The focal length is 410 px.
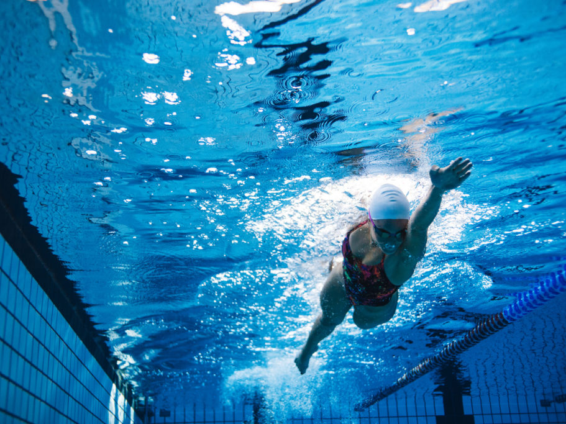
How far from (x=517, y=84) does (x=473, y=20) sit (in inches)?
44.8

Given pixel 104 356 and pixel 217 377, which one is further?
pixel 217 377

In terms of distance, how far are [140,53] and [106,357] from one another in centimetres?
1073

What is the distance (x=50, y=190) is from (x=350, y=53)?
13.9 ft

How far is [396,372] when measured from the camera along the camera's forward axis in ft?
54.7

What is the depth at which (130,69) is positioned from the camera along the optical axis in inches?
159

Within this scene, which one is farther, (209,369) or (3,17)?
(209,369)

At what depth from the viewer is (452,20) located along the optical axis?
3.84 metres

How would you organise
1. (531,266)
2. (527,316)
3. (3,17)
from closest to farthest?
1. (3,17)
2. (531,266)
3. (527,316)

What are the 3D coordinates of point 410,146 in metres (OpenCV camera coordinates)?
(1.69, -0.86, 5.47)

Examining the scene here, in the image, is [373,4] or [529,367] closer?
[373,4]

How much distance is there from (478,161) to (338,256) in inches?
120

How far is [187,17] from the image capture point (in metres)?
3.64

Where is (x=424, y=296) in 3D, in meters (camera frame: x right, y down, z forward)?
(3.32, 1.99, 9.74)

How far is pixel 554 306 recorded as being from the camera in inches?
417

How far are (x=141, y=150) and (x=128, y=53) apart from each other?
56.9 inches

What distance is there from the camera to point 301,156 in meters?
5.54

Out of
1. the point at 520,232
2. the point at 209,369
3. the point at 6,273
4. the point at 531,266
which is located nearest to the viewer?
the point at 6,273

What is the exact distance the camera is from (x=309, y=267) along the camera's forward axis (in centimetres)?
830

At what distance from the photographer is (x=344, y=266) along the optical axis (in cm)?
522

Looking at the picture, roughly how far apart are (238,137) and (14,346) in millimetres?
4066

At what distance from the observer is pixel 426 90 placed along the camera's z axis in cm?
461

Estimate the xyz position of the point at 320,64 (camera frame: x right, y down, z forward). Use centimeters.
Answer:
(38, -151, 421)
